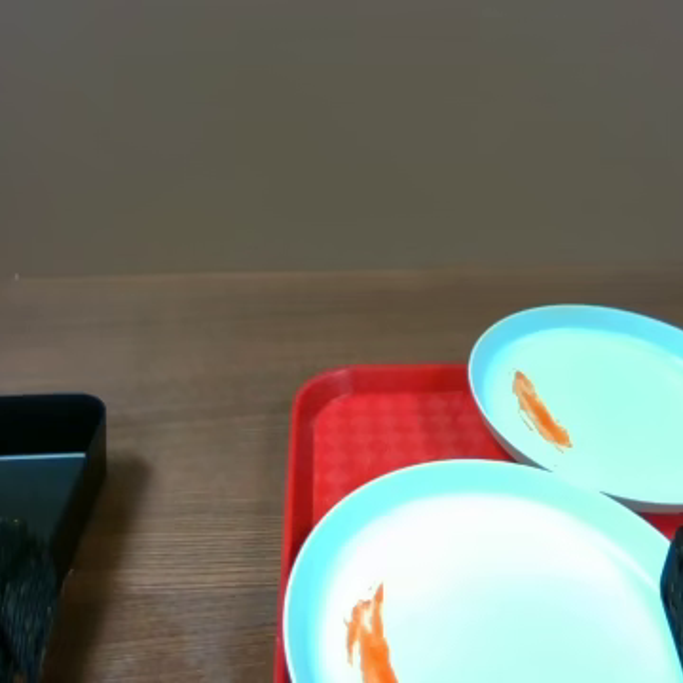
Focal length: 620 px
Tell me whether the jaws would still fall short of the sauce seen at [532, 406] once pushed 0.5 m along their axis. nope
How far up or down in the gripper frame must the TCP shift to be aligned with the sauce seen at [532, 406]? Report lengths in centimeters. For the arm to point straight at the sauce seen at [532, 406], its up/down shift in the gripper's frame is 14.3 cm down.
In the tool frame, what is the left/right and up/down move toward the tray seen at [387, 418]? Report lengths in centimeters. To line the gripper up with the tray seen at [387, 418] in its own frame, it should move 2.0 cm right and 15.0 cm down.
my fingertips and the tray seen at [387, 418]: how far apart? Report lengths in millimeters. The tray seen at [387, 418] lies roughly 311 mm from the fingertips.
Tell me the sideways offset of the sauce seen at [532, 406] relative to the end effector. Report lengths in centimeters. The arm's lateral step to align the jaws with the sauce seen at [532, 406] is 11.5 cm right.
